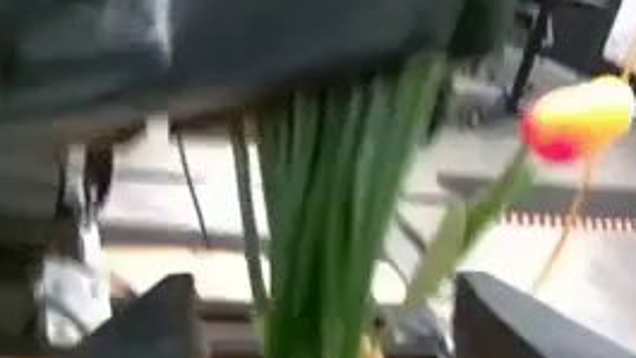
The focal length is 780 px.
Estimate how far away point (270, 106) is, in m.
0.106
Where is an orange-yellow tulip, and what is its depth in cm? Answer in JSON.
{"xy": [577, 121], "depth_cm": 33.1}
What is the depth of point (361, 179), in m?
0.103
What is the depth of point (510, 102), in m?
5.012
